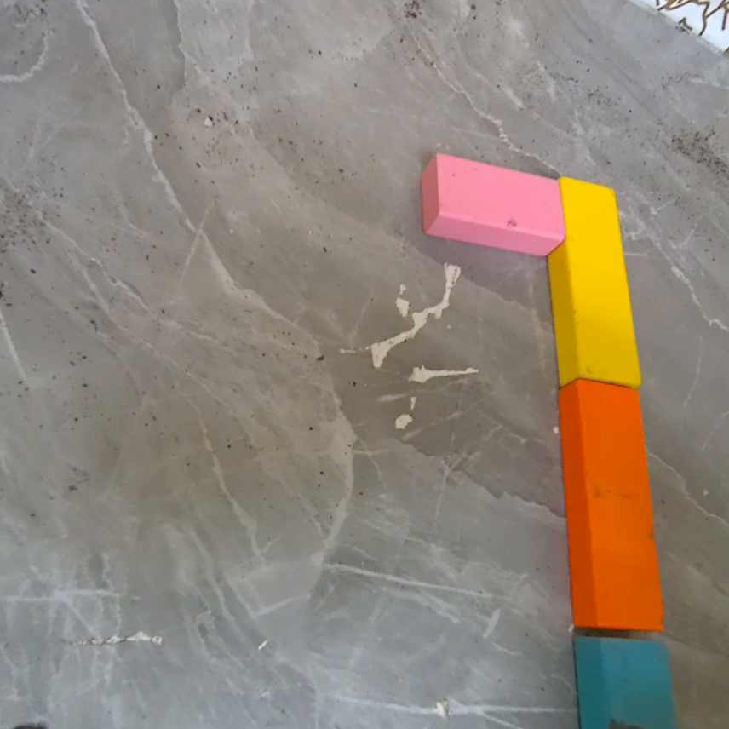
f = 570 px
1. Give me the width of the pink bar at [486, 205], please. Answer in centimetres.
3.2 cm
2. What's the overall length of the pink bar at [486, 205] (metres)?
0.063 m
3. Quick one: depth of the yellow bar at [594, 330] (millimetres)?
238 mm
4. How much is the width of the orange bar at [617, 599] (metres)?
0.033 m
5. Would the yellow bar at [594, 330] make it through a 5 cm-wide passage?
yes
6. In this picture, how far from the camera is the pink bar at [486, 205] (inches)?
9.4 in
